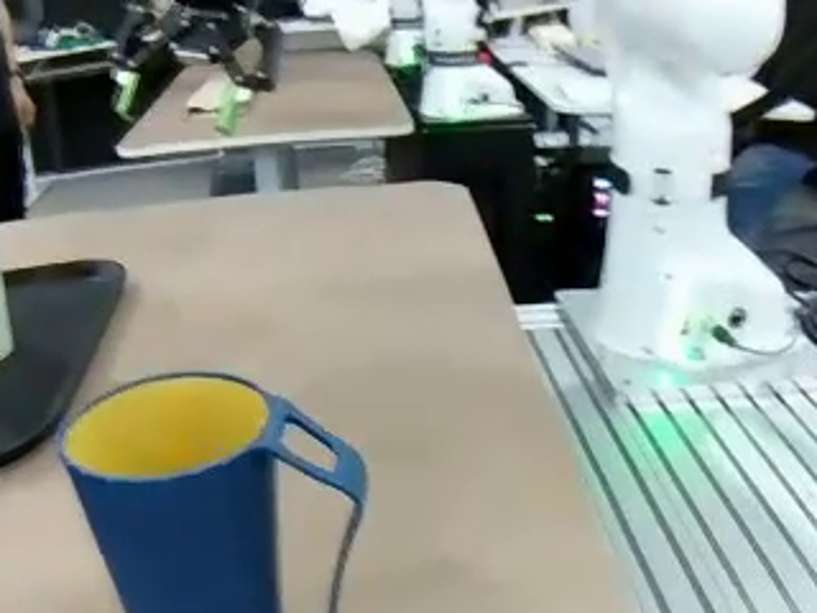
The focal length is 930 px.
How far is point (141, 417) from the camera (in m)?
0.34
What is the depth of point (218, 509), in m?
0.30
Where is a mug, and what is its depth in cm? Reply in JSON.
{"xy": [179, 481], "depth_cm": 28.8}
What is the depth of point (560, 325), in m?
1.00
